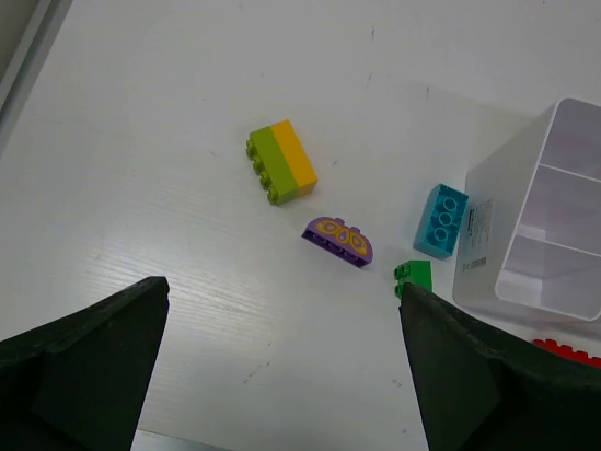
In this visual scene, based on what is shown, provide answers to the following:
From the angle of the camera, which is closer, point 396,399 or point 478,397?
point 478,397

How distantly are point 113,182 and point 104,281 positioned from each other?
0.089 metres

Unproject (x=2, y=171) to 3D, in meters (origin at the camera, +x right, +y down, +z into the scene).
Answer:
(-0.260, -0.047, 0.372)

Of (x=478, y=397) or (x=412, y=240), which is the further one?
(x=412, y=240)

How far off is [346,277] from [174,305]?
154 millimetres

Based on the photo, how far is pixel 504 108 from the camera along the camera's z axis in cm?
46.8

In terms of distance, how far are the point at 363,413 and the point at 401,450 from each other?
45 mm

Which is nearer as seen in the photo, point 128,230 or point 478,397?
point 478,397

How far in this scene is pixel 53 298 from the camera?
13.84 inches

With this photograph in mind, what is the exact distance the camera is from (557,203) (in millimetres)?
371

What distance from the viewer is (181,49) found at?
42.8 cm

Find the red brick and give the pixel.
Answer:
[570,353]

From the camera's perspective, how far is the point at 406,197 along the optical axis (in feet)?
1.388

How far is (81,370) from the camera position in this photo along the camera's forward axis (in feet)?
0.299

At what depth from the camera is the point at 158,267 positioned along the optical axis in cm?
37.1

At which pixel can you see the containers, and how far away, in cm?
(484, 223), 37.5 cm

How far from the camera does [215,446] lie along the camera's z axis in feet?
1.117

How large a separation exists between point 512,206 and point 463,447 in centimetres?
28.7

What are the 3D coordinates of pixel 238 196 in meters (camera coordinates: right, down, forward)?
(-0.057, -0.026, 0.397)
